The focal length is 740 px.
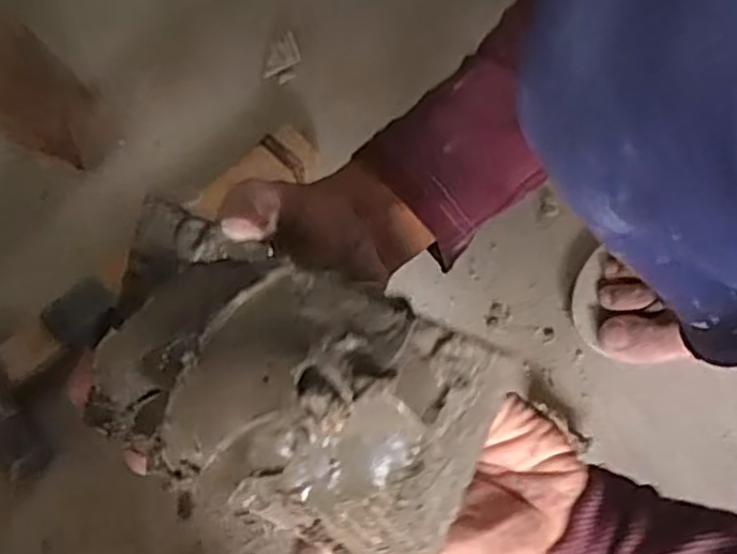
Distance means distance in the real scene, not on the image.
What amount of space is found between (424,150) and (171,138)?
0.892 feet

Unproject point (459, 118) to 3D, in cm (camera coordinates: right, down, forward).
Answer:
(4.4, -7.8, 36.5)

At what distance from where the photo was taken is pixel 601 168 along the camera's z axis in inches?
7.99

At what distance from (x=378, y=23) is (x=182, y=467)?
450mm

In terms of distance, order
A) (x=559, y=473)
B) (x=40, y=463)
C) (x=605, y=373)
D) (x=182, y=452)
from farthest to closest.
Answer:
1. (x=605, y=373)
2. (x=40, y=463)
3. (x=559, y=473)
4. (x=182, y=452)

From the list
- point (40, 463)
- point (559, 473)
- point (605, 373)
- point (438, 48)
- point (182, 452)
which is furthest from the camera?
point (438, 48)

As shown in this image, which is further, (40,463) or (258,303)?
(40,463)

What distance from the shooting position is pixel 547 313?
20.82 inches

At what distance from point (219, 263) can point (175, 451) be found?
71mm

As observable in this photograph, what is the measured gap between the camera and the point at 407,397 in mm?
245

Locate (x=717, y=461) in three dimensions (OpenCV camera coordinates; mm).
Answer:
(232, 123, 497)

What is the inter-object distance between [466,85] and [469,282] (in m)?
0.197

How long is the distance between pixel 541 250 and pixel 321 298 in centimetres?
31.8

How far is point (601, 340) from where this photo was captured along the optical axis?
0.507 meters

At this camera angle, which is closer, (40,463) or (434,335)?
(434,335)

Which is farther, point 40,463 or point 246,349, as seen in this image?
point 40,463

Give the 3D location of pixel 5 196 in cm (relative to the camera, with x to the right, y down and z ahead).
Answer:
(-26.1, -5.8, 52.7)

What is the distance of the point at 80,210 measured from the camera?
0.535 m

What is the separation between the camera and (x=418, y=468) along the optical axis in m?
0.258

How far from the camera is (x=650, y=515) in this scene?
0.303 meters

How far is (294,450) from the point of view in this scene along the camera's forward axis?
0.764 feet

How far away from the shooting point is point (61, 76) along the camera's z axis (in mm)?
498

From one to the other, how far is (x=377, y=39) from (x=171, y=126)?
0.176 meters
